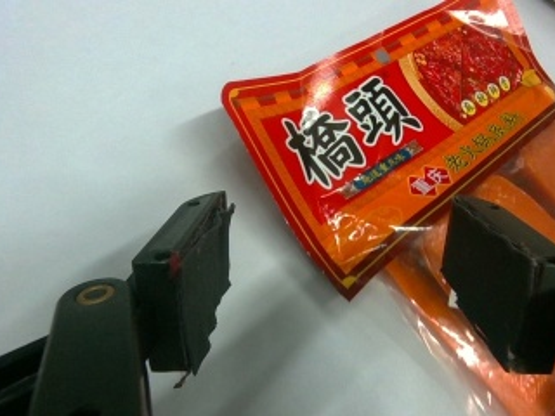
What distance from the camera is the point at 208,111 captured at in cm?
16.6

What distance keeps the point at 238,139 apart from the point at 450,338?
0.115 m

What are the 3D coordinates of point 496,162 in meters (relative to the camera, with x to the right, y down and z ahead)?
(0.097, -0.020, 0.159)

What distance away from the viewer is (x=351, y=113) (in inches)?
6.34

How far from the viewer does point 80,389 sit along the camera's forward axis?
5.0 centimetres

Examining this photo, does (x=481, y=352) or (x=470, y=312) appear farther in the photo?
(x=481, y=352)

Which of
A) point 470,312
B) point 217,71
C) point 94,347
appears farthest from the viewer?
point 217,71

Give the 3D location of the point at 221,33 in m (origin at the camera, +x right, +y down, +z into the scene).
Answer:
(-0.027, -0.086, 0.188)

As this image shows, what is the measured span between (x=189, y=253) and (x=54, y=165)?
9.7cm

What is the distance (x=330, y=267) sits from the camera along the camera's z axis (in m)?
0.134

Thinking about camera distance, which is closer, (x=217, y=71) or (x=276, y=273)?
(x=276, y=273)

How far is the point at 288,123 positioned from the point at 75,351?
11.3 cm

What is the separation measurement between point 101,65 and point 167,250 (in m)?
0.130

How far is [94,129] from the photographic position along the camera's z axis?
153 millimetres

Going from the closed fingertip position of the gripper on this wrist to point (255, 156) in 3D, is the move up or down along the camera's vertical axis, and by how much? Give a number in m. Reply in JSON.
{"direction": "up", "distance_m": 0.026}

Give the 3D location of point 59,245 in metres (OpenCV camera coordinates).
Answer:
(-0.073, 0.013, 0.131)

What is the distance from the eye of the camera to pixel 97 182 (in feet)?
0.469

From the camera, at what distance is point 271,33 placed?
19.4 centimetres

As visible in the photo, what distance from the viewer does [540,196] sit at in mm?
150

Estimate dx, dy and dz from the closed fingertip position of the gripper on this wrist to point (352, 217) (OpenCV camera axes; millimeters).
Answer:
(11, -4, 30)

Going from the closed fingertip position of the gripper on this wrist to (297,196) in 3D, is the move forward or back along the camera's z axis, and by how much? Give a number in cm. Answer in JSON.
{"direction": "forward", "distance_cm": 2.7}

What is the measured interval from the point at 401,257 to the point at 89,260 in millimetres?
110

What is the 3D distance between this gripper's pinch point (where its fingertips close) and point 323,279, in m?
0.035

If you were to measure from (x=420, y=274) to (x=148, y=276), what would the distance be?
0.104 m

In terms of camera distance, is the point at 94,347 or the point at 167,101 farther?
the point at 167,101

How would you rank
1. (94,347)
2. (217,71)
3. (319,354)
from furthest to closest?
(217,71) → (319,354) → (94,347)

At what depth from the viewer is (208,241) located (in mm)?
84
